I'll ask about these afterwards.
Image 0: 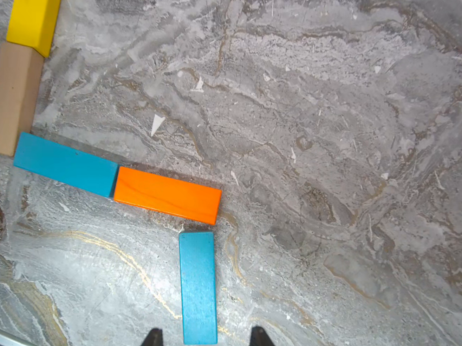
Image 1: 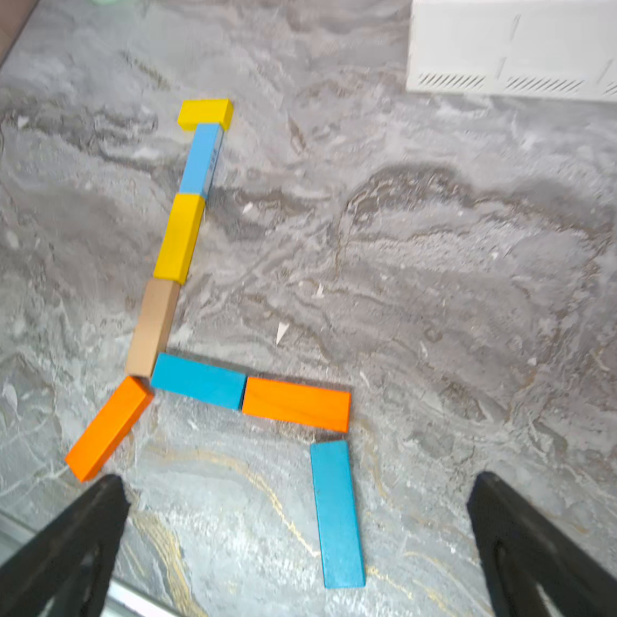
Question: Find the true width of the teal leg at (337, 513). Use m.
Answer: 0.03 m or so.

